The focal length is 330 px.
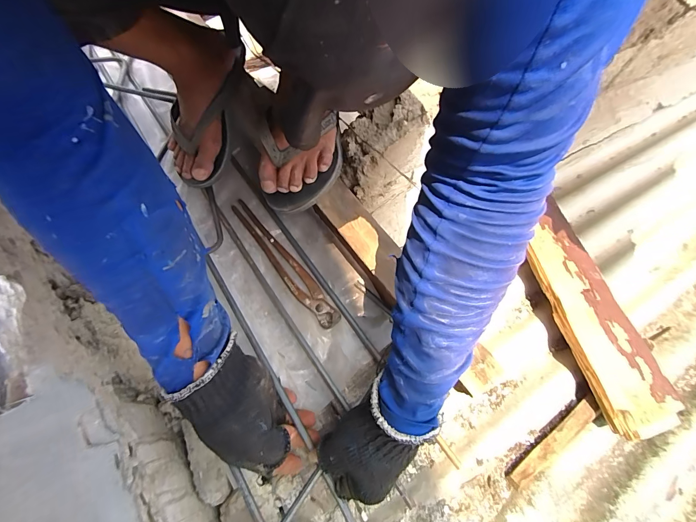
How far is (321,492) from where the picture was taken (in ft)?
1.24

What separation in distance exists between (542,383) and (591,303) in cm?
14.2

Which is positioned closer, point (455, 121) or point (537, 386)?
point (455, 121)

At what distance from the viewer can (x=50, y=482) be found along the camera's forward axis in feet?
0.54

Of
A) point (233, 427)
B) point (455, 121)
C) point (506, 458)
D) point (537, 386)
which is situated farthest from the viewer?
point (537, 386)

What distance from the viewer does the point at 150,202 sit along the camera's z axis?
0.25 m

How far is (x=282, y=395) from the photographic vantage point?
0.39 metres

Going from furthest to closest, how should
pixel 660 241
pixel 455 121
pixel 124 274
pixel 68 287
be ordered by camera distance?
pixel 660 241, pixel 68 287, pixel 124 274, pixel 455 121

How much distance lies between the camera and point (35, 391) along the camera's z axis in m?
0.19

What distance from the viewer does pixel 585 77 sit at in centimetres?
15.6

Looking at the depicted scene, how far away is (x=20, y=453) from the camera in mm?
166

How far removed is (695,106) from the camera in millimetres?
899

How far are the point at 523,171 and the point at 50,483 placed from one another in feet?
0.99

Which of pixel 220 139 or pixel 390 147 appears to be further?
pixel 220 139

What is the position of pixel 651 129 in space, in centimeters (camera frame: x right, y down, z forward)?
(76.3, -33.3, 83.4)

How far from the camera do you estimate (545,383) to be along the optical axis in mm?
505

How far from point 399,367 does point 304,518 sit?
0.26 m

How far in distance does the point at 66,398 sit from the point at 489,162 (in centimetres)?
28.2

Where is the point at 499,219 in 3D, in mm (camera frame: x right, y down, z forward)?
(98, -27, 215)

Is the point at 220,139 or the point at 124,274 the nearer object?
the point at 124,274

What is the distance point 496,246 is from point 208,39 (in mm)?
501

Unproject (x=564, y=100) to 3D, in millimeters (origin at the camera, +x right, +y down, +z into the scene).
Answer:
(106, -79, 162)

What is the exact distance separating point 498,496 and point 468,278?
0.36 m
